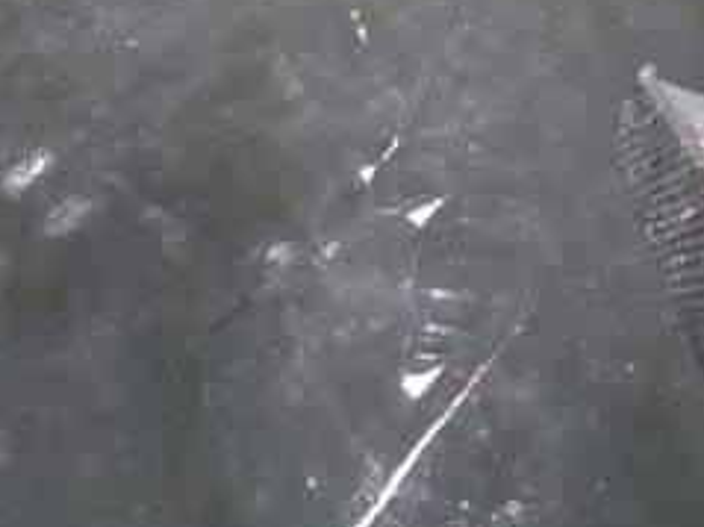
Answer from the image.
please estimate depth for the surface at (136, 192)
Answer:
24.1 centimetres
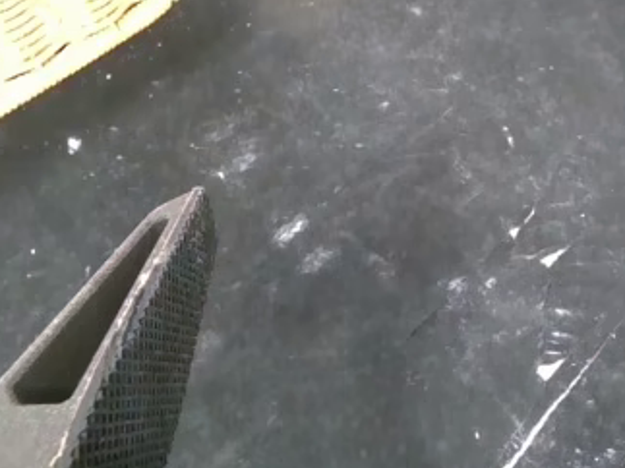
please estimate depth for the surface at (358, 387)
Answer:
22.6 centimetres
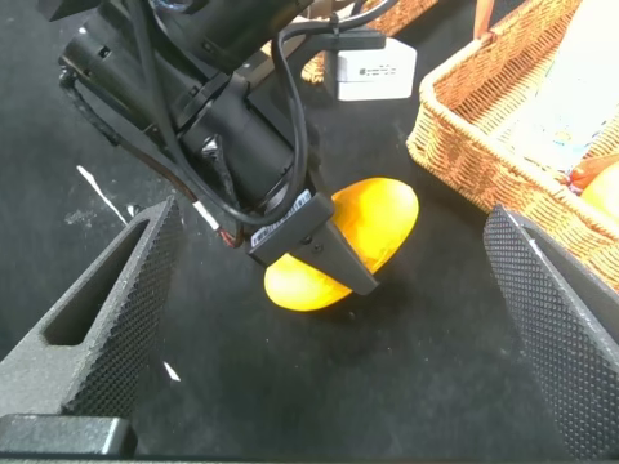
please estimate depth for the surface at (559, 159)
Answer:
34.6 centimetres
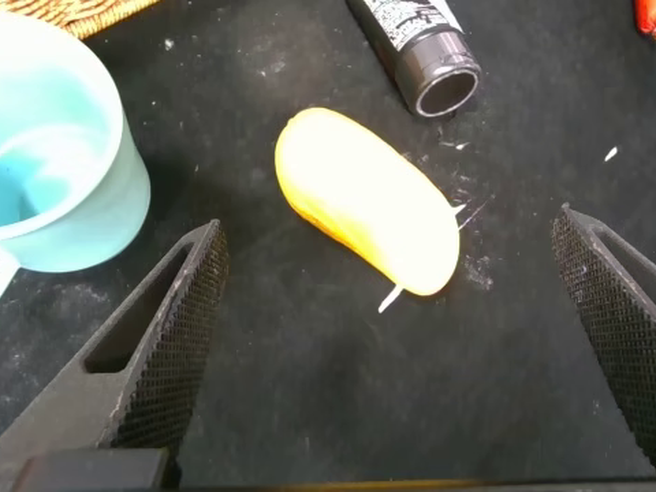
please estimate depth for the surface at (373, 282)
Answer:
25.9 centimetres
